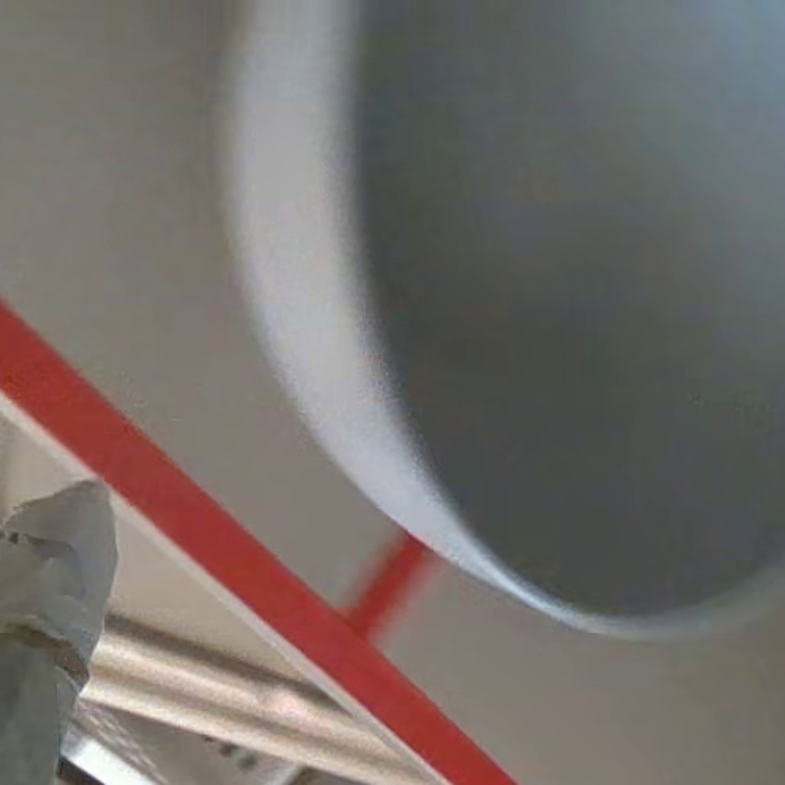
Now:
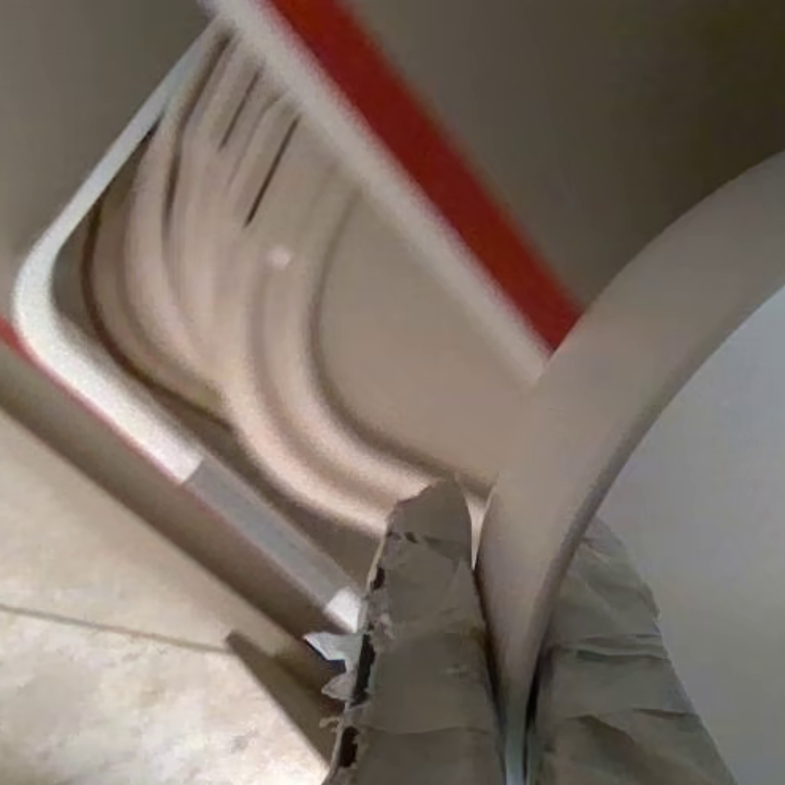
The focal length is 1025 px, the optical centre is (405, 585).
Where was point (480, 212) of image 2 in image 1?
[95, 410]
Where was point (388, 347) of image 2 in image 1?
hidden
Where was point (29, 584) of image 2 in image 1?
out of view
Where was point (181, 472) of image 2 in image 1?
out of view
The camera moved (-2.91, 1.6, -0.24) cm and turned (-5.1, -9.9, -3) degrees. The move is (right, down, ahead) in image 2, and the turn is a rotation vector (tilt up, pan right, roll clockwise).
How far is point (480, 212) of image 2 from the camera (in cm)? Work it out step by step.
Match in image 1: (95, 410)
Lens distortion: small
Corrected for the turn = (95, 410) rotated by (5.1, 9.9, 3) degrees = (288, 311)
Parallax in x = 288 - 480 = -192 px
Pixels from centre = 288 - 405 = -117 px
Depth = (focal length * move right - pixels from centre * move ahead) / parallax = (1025 * (-2.91) - (-117) * (-0.24)) / (-192) = (-2982.75 - 28.08) / (-192) = -3010.83 / (-192) = 15.7 cm
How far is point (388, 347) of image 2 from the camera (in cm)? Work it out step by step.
Match in image 1: hidden, so can't triangulate
Depth ~ 25.8 cm
